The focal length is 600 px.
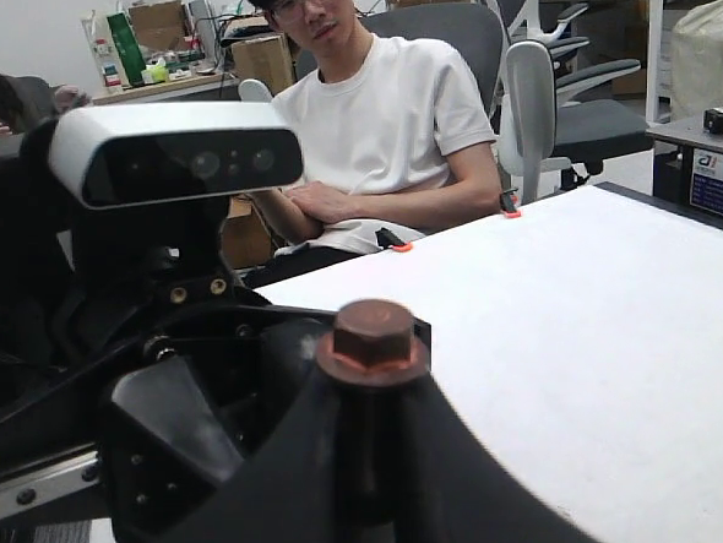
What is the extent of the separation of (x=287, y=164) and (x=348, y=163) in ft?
3.223

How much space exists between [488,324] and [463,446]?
432mm

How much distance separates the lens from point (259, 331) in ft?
0.607

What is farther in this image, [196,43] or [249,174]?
[196,43]

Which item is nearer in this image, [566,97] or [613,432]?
[613,432]

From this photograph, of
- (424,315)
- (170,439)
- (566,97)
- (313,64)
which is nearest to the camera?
(170,439)

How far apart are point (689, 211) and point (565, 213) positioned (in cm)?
13.1

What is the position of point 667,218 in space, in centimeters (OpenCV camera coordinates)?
(32.1, -5.6, 62.8)

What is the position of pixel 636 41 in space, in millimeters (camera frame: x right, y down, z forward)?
(1514, -1268, 3254)

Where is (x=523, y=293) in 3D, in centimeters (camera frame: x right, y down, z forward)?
(14.7, 2.0, 54.3)

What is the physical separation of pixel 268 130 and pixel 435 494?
12.7cm

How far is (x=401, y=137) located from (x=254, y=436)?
3.164 ft

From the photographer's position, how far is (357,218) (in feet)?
3.720

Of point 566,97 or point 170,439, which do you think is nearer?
point 170,439

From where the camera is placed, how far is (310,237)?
1.218 metres

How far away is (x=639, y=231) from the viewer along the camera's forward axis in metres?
0.616

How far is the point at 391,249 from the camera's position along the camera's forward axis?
0.678 metres

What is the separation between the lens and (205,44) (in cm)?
288.6

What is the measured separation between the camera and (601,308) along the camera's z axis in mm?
500

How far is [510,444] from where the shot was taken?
0.383m

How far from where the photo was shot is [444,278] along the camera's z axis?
593 millimetres

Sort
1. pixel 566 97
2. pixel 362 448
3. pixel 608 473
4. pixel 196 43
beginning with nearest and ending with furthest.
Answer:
1. pixel 362 448
2. pixel 608 473
3. pixel 566 97
4. pixel 196 43

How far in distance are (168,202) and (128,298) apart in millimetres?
35
